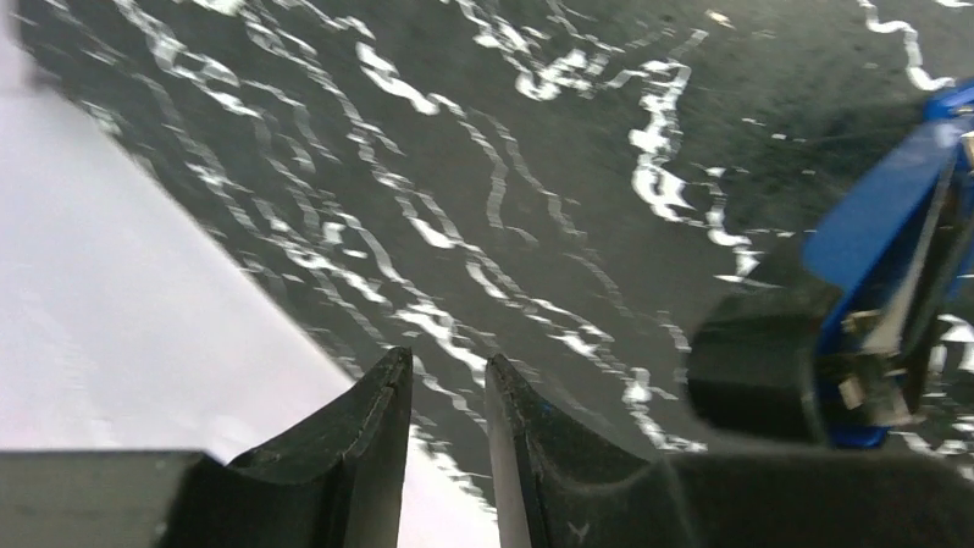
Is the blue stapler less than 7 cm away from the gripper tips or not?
no
